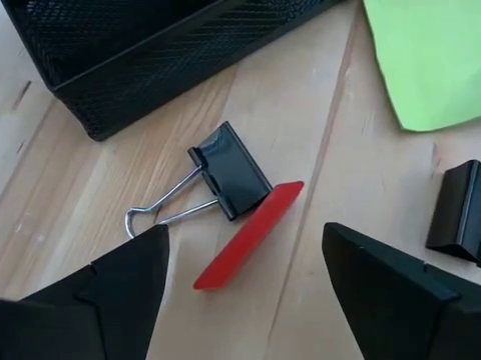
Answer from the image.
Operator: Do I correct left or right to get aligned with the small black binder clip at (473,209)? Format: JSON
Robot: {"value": "right"}
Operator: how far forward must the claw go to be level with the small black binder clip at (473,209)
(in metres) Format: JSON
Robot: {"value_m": 0.007}
